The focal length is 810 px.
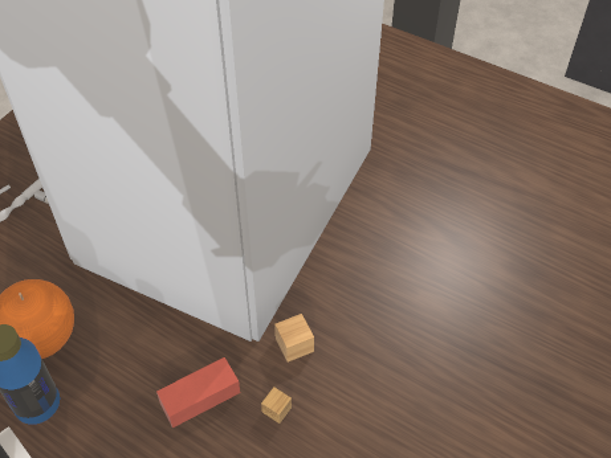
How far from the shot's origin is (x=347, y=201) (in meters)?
0.971

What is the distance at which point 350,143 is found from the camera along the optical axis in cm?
92.1

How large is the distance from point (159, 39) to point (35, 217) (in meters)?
0.468

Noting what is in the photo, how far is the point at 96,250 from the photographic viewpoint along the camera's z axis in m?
0.863

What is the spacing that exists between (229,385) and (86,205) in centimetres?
22.7

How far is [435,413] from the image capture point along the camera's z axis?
31.86 inches

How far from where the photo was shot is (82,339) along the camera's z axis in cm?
85.6

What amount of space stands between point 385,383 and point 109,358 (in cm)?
28.5

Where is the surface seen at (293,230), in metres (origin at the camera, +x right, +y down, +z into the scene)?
(-0.012, 0.002, 0.831)

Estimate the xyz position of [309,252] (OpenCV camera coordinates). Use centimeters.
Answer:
(0.4, 2.6, 92.1)

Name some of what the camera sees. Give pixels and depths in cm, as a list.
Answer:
- block [294, 338]: 82.4 cm

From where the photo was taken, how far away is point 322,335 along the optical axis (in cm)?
86.1

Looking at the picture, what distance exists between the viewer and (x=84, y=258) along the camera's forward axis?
89.2 cm

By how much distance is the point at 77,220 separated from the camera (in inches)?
32.64
